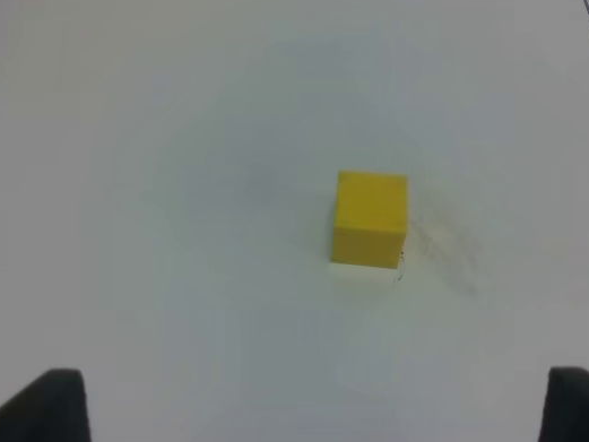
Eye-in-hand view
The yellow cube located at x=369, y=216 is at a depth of 37.5 centimetres.
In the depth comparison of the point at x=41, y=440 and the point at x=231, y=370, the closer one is the point at x=41, y=440.
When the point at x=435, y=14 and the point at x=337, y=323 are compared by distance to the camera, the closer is the point at x=337, y=323.
